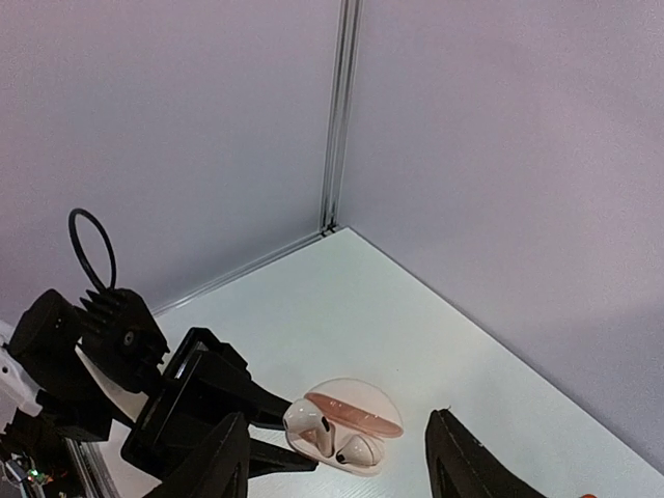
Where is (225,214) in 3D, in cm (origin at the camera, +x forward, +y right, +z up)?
(70.0, -22.1, 6.9)

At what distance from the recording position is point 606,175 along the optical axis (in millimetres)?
387

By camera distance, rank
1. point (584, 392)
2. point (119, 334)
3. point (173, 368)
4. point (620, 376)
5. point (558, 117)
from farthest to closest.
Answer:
point (584, 392) → point (620, 376) → point (558, 117) → point (173, 368) → point (119, 334)

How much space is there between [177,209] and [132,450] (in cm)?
52.9

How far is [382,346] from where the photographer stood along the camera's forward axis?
624 millimetres

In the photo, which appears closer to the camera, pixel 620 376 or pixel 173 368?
pixel 173 368

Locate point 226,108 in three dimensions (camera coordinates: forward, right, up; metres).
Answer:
(0.571, -0.188, 0.245)

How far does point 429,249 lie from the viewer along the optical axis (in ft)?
2.348

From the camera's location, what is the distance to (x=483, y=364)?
60.2 centimetres

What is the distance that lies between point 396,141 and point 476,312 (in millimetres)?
380

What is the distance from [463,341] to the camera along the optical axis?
642 millimetres

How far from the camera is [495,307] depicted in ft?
2.077

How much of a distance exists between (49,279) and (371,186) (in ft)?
2.235

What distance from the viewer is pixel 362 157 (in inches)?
29.89

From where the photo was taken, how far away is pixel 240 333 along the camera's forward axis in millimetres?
616

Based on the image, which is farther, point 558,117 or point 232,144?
point 232,144

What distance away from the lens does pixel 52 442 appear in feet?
1.151

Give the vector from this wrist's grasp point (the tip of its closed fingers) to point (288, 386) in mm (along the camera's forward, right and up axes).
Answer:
(452, -74, -173)

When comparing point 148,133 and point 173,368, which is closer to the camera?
point 173,368

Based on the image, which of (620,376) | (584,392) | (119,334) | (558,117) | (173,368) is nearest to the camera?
(119,334)

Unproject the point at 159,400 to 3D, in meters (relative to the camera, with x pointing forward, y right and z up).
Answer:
(0.174, -0.101, -0.088)

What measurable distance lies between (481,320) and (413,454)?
31.9 cm

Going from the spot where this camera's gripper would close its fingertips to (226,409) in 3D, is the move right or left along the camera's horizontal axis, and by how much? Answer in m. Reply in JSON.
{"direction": "left", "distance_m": 0.065}

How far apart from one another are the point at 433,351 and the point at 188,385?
1.734 ft

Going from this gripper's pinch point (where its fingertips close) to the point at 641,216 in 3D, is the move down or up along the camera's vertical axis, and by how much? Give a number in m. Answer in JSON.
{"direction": "up", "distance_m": 0.097}

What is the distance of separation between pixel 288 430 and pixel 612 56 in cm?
53.1

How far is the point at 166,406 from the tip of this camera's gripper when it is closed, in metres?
0.127
